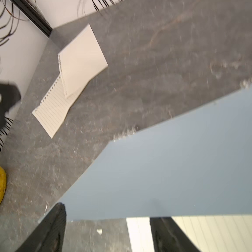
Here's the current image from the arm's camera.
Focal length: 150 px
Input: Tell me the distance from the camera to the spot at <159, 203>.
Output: Close to 0.222m.
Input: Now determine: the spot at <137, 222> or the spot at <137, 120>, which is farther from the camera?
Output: It's the spot at <137, 120>.
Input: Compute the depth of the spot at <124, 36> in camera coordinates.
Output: Close to 0.366m.
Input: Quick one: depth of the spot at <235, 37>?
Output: Its depth is about 0.249m.
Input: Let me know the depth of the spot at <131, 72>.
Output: 0.320m or so.
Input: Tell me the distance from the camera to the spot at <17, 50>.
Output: Roughly 0.538m.
